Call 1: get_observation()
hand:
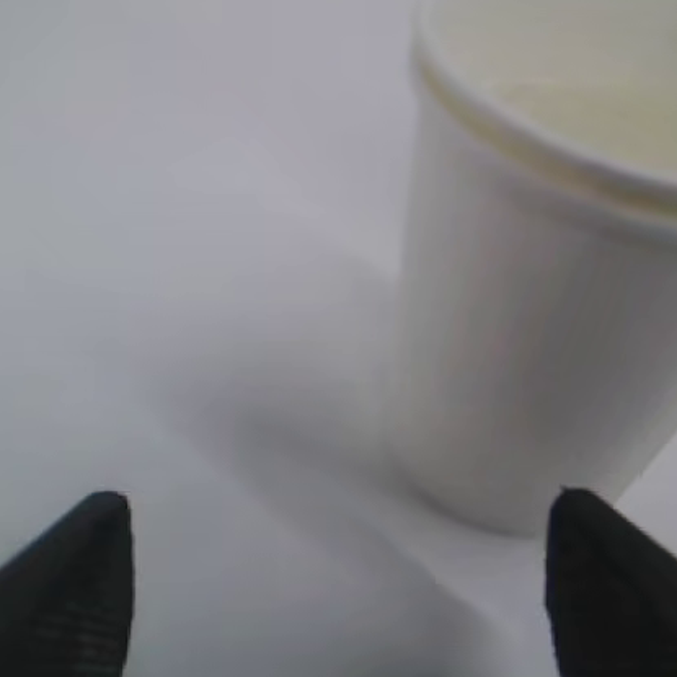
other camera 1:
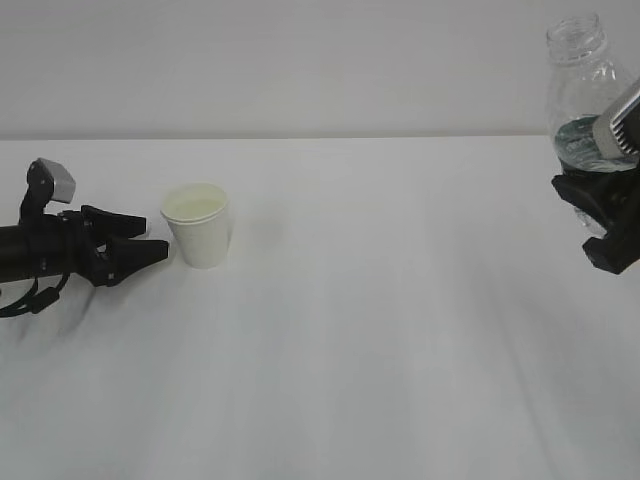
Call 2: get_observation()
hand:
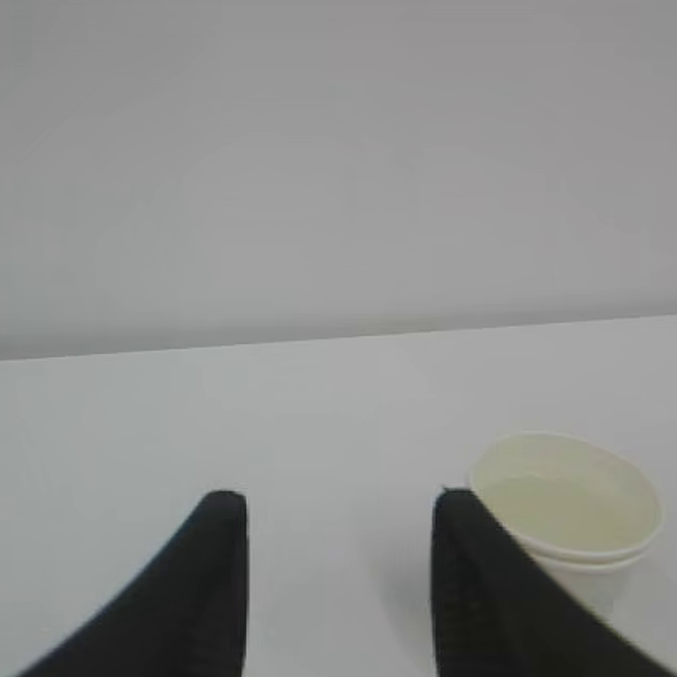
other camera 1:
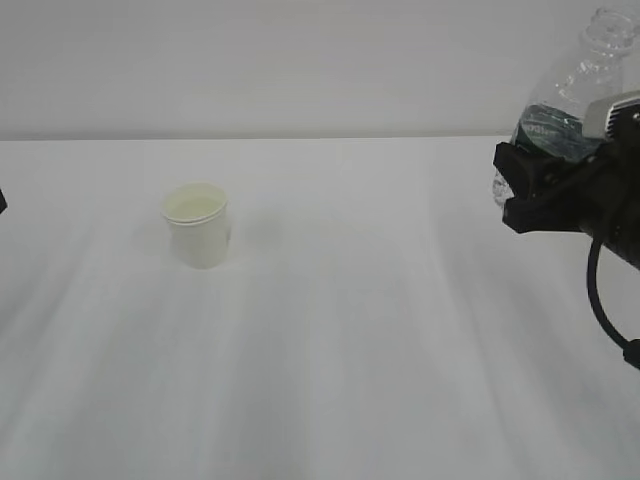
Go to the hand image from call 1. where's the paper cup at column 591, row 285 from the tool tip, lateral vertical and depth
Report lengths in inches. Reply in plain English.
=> 1.3 inches to the right, 1.6 inches up and 0.1 inches back in the gripper frame.
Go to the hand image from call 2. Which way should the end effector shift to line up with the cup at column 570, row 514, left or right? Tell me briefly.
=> Right, as far as I can tell.
